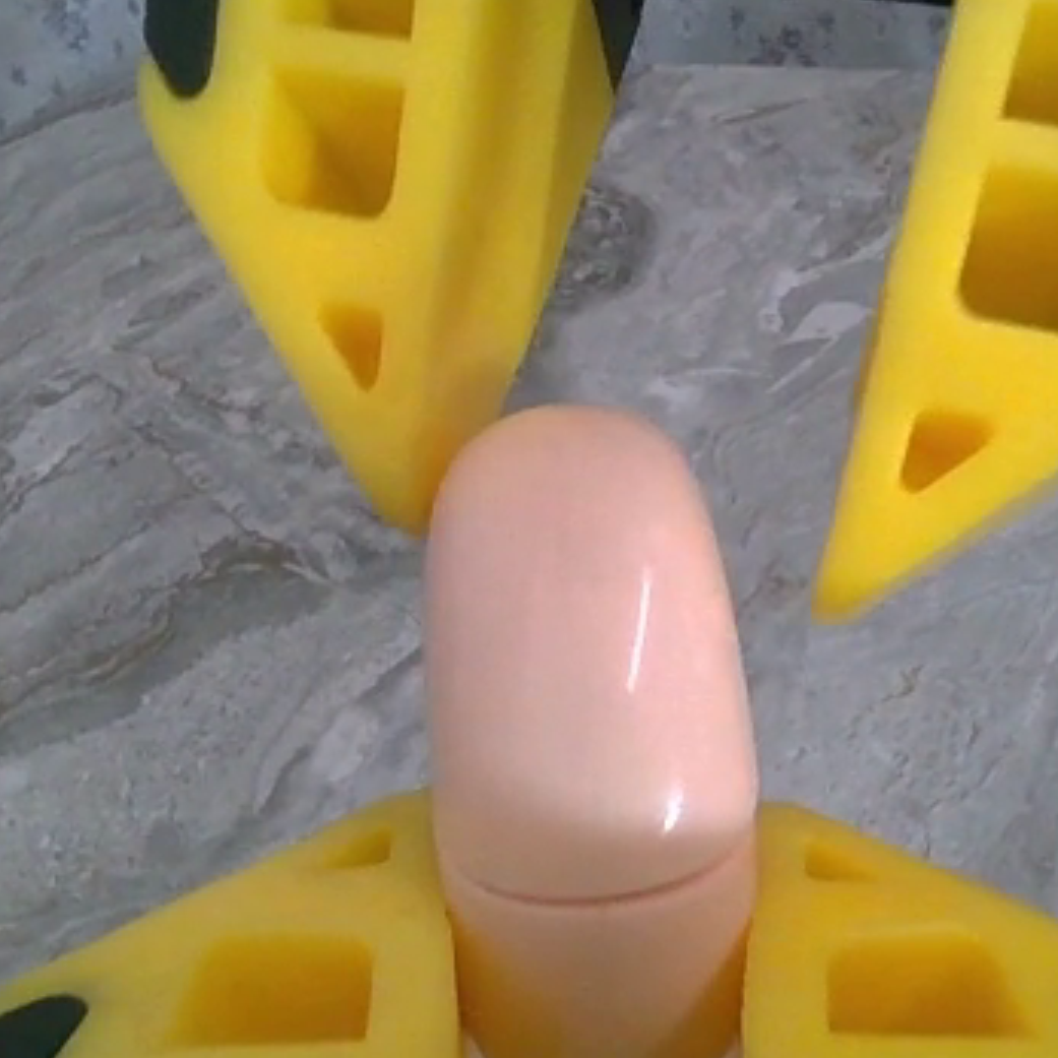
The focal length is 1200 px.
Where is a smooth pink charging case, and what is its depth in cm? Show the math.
Position in the image: (586, 736)
Opposite edges: (430, 764), (755, 749)
Size in the image = √((755 − 430)² + (764 − 749)²) = 325 px
Actual size ≈ 1.9 cm
Depth = focal length × actual size / size in the image = 1200 × 1.9 / 325 = 7.0 cm
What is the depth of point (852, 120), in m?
0.571
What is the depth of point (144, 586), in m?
0.377
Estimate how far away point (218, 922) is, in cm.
6.9
